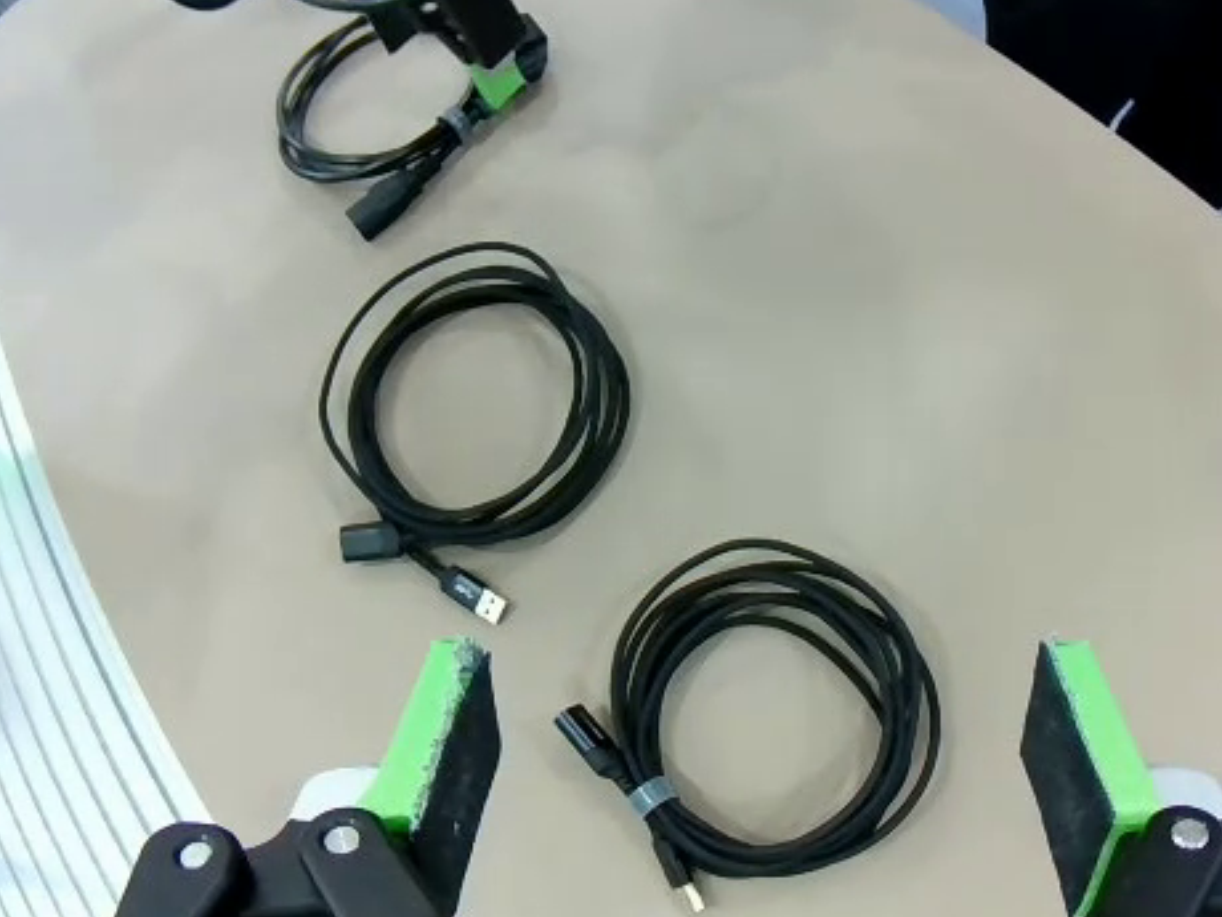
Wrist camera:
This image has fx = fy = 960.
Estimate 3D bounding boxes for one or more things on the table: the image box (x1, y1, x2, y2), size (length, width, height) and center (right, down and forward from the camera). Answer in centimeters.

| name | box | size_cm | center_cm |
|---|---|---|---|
| coiled black USB cable | [555, 540, 940, 912] | [14.5, 14.2, 2.1] | [6.0, 10.6, 38.8] |
| coiled black USB cable | [319, 242, 630, 622] | [17.3, 17.2, 1.6] | [-7.8, -2.4, 47.4] |
| coiled black USB cable | [276, 19, 491, 239] | [16.5, 9.9, 1.8] | [-15.8, -20.5, 56.2] |

